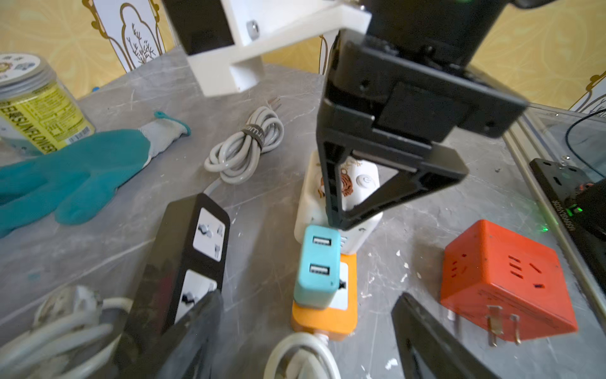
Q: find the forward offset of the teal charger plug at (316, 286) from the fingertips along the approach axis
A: 2.4 cm.
